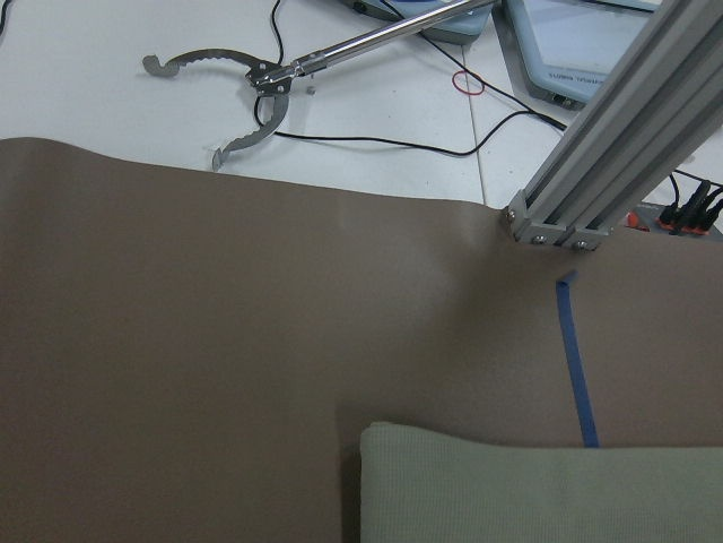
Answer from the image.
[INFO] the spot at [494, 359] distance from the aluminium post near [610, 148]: 5.6 in
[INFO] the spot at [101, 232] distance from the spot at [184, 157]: 7.4 in
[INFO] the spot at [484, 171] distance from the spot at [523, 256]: 8.3 in
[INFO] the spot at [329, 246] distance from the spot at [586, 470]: 8.2 in
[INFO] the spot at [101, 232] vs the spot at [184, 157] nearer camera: the spot at [101, 232]
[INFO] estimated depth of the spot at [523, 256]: 14.9 in
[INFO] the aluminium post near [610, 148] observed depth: 12.1 in
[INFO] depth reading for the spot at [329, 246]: 13.8 in
